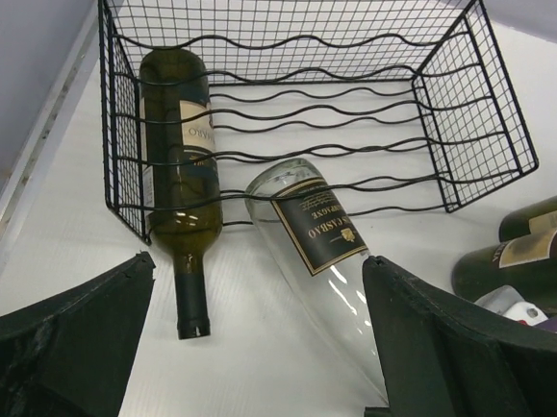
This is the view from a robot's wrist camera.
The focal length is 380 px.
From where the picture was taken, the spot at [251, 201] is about 379 millimetres away.
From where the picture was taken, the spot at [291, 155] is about 457 millimetres away.
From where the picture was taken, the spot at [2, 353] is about 66 millimetres away.
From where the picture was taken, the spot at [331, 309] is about 331 millimetres away.
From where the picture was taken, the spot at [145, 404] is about 360 millimetres away.
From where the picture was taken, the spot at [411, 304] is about 98 millimetres away.
